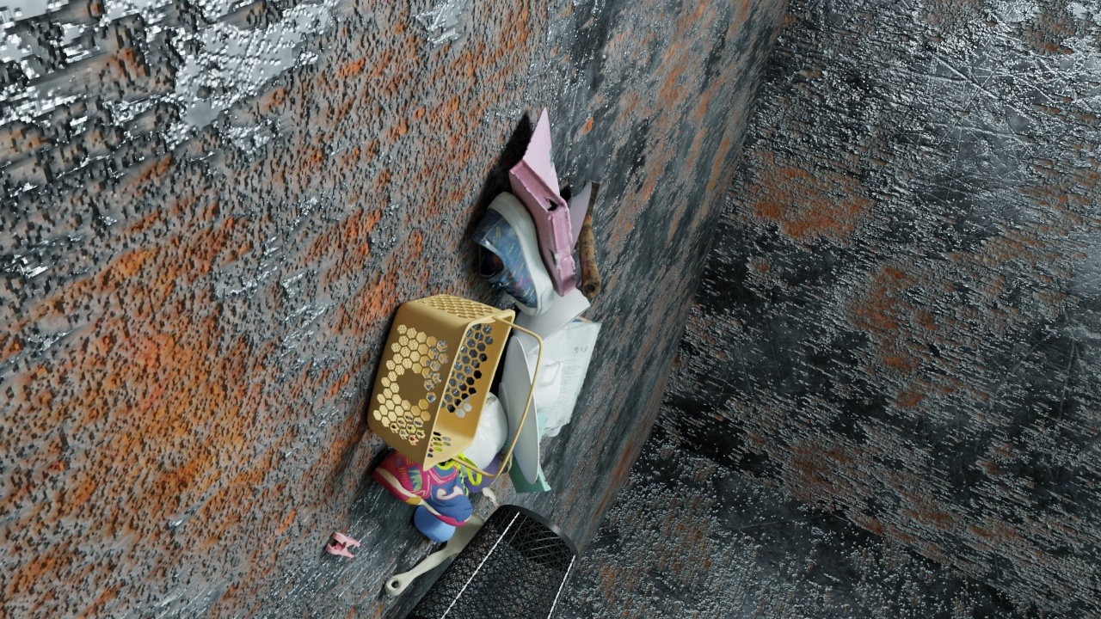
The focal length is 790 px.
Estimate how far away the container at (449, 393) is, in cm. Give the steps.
Opposite edges: (465, 298), (407, 458)
Real size ≈ 19.5 cm
Size in the image = sqrt((465 - 407)^2 + (458 - 298)^2) = 170 px
Depth = focal length * real size / size in the image = 790 * 19.5 / 170 = 90.6 cm
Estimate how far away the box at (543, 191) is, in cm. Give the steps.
Opposite edges: (538, 120), (574, 288)
Real size ≈ 22.9 cm
Size in the image = sqrt((574 - 538)^2 + (288 - 120)^2) = 172 px
Depth = focal length * real size / size in the image = 790 * 22.9 / 172 = 105.2 cm
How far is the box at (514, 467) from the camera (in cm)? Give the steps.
Opposite edges: (537, 413), (541, 492)
Real size ≈ 13.7 cm
Size in the image = sqrt((541 - 537)^2 + (492 - 413)^2) = 79 px
Depth = focal length * real size / size in the image = 790 * 13.7 / 79 = 137.0 cm
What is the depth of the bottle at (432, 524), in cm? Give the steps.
Opposite edges: (414, 513), (451, 537)
Real size ≈ 6.9 cm
Size in the image = sqrt((451 - 414)^2 + (537 - 513)^2) = 44 px
Depth = focal length * real size / size in the image = 790 * 6.9 / 44 = 123.9 cm
